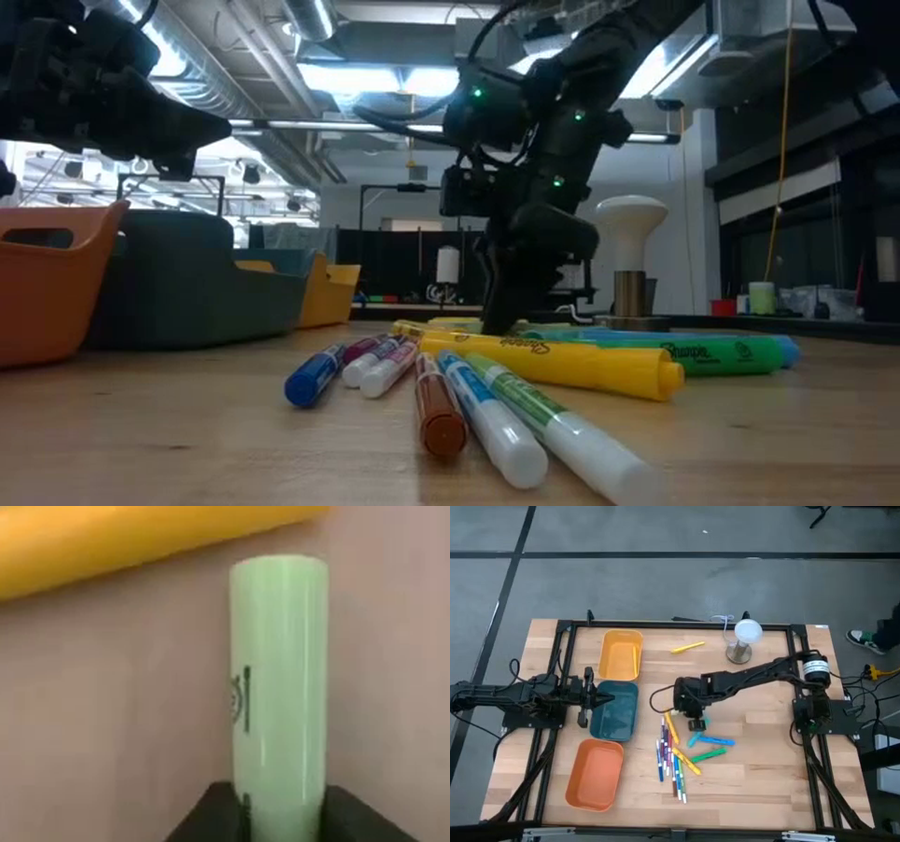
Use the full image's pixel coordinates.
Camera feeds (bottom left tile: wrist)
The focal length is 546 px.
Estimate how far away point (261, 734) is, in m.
0.090
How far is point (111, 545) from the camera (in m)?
0.104
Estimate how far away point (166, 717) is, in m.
0.114
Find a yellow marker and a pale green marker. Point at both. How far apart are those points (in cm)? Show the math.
Yellow marker: pixel (22, 545), depth ≈ 10.3 cm
Pale green marker: pixel (277, 717), depth ≈ 8.9 cm
Offset across the image ≈ 5.8 cm
Depth offset = 10.3 − 8.9 = 1.4 cm
Straight-line distance = √(offset across the image² + depth offset²) = √(5.8² + 1.4²) = 6.0 cm
